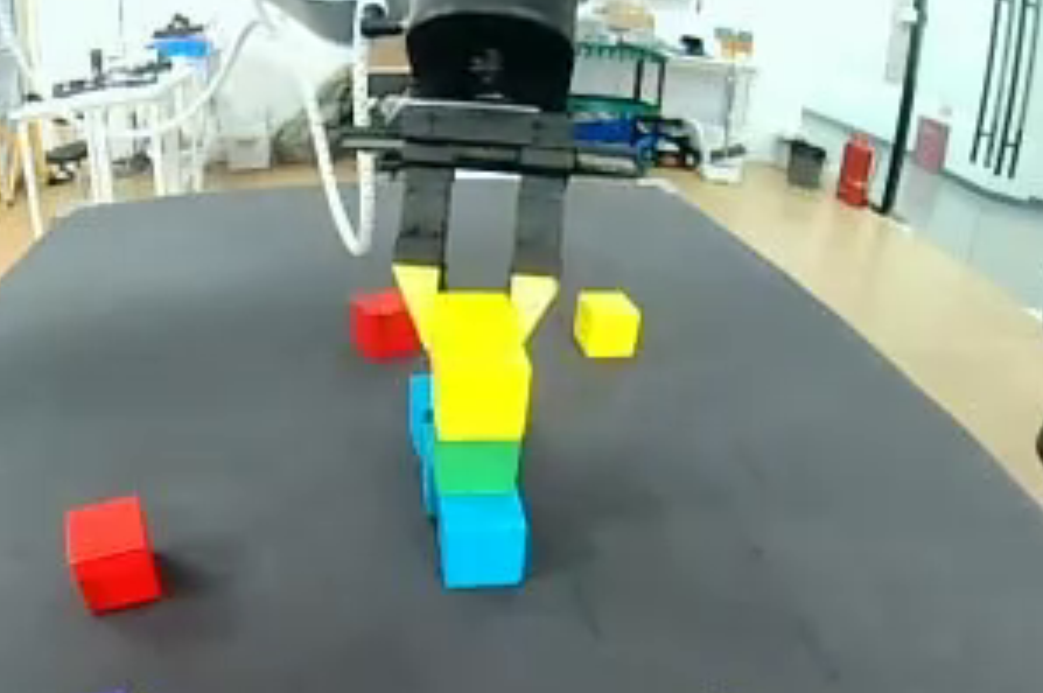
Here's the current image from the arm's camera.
Query: Does the blue cube at [484, 526] fit in 6 centimetres of space side to side? Yes or no?
Result: Yes.
Query: I want the one farther from the camera, the red cube at [110, 554] or the yellow cube at [610, 323].
Result: The yellow cube.
